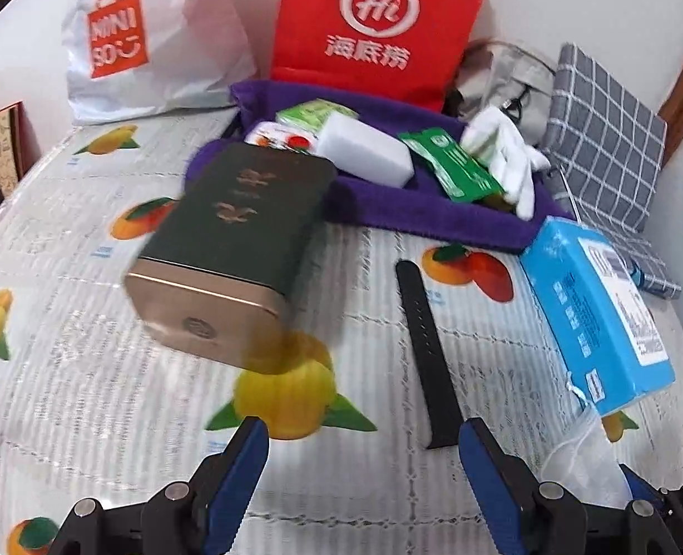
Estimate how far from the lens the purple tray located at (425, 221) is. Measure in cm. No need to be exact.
Measured from the camera, the purple tray located at (425, 221) is 26 centimeters away.
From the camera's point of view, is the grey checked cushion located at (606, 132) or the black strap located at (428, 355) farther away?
Between the black strap located at (428, 355) and the grey checked cushion located at (606, 132), the one lying at greater depth is the grey checked cushion.
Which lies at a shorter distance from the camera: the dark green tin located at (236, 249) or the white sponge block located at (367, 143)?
Of the two, the dark green tin located at (236, 249) and the white sponge block located at (367, 143), the one nearest the camera is the dark green tin.
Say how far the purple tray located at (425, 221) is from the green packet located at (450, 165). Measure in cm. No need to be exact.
The purple tray located at (425, 221) and the green packet located at (450, 165) sit about 8 centimeters from each other.
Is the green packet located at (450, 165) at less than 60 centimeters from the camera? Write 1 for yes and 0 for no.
1
